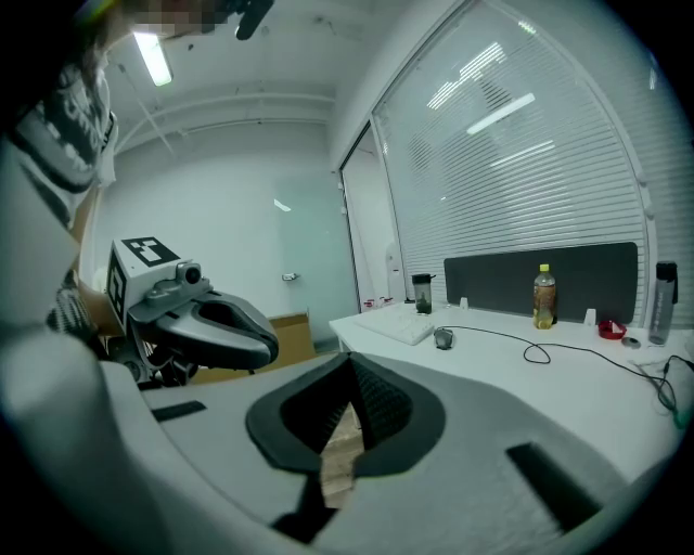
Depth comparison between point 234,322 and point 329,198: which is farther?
point 329,198
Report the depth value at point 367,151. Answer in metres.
about 2.17 m
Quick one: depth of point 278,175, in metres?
about 1.90 m
